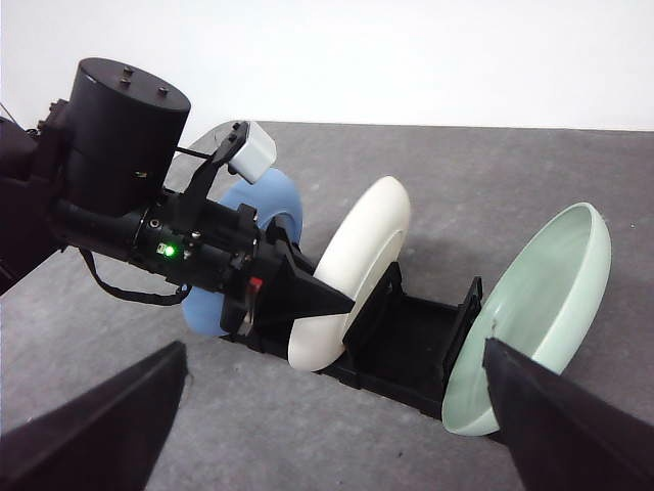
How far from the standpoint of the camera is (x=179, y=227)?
0.984ft

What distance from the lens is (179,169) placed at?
975 mm

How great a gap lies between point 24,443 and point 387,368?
0.41m

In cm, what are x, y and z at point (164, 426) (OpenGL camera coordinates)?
(-4.0, -4.2, -10.8)

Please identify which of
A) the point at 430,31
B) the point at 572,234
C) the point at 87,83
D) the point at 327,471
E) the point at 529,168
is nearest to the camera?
the point at 87,83

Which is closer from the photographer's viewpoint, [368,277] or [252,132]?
[252,132]

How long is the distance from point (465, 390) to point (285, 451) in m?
0.18

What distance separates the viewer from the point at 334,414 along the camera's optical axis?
0.45 metres

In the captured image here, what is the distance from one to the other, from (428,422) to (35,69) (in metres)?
1.63

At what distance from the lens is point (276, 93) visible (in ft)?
3.13

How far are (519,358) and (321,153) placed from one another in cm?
76.1

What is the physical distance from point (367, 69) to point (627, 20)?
0.39 m

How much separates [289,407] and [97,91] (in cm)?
34.2

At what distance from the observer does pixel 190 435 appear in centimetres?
48.0

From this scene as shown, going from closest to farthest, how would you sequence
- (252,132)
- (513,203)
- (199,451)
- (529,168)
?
(252,132) < (199,451) < (513,203) < (529,168)

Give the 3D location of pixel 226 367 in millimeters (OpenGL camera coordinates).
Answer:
(-126, -142, -533)

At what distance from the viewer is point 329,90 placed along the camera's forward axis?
873 mm

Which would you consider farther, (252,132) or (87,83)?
(252,132)

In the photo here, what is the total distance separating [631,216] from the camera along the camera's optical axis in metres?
0.52

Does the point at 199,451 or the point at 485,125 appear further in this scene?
the point at 485,125

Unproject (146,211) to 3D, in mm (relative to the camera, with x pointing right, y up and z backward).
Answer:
(-123, 21, -301)

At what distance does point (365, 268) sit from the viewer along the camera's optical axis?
35.6 cm

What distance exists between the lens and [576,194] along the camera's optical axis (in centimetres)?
56.9
